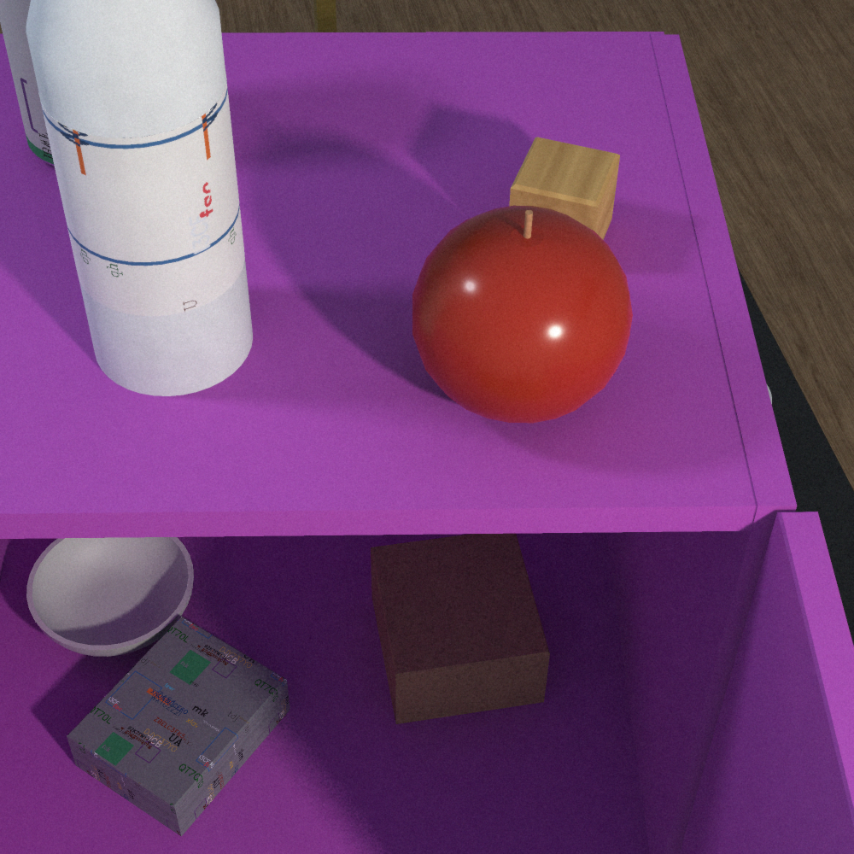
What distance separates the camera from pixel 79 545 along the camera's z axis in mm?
842

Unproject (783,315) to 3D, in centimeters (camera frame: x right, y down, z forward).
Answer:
(64.0, -20.0, 265.7)

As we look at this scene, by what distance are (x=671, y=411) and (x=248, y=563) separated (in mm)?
379

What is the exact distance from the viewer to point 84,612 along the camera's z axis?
82.7cm

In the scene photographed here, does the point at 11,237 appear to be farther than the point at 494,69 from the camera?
No

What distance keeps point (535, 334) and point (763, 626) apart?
14.1 cm

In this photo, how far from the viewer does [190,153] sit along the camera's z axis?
1.551 ft

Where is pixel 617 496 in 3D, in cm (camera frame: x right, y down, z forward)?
(6.6, 2.4, 51.3)

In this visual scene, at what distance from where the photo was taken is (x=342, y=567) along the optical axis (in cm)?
85.5

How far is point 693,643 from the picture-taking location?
0.623 m

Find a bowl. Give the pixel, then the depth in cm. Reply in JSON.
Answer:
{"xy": [109, 592], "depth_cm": 83.6}

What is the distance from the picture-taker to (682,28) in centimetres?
329.6

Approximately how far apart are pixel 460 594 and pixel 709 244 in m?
0.261

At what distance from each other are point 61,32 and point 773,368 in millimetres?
1059

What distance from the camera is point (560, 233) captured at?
0.500m

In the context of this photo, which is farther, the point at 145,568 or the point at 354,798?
the point at 145,568

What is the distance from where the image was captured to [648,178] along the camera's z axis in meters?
0.635
